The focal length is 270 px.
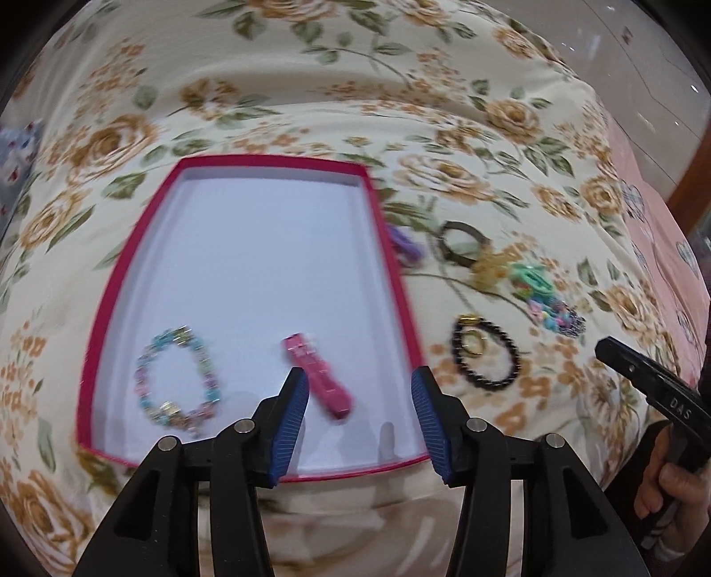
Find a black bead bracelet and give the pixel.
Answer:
(487, 357)

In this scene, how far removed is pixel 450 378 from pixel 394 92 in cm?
52.6

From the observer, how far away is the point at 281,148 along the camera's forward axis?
31.8 cm

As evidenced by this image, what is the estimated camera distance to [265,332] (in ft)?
0.576

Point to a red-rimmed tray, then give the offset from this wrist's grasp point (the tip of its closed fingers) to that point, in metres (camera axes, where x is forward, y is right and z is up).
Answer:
(249,162), offset (0.121, -0.120, 0.188)

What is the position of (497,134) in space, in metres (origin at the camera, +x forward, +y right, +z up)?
(0.504, 0.329, 0.407)

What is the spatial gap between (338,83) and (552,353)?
524mm

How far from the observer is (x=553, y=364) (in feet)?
0.644

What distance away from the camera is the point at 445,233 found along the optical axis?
0.908ft

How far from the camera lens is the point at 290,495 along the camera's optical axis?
0.418 ft

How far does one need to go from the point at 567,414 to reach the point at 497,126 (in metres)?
0.641

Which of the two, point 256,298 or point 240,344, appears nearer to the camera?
point 240,344

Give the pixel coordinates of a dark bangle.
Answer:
(462,244)

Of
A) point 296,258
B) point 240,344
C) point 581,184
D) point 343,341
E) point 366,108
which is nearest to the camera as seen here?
point 240,344

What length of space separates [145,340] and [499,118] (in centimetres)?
75.1

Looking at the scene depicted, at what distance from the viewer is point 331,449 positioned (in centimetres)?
14.5

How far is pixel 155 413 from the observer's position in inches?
4.82

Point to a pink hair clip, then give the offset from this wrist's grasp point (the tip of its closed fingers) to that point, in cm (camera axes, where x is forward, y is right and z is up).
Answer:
(318,375), offset (2.7, -2.5, -0.8)

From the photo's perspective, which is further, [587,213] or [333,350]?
[587,213]

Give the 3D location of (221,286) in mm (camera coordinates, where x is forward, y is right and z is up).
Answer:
(185, -104, 13)

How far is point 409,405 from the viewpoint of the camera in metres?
0.170

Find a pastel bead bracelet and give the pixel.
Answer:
(178, 377)
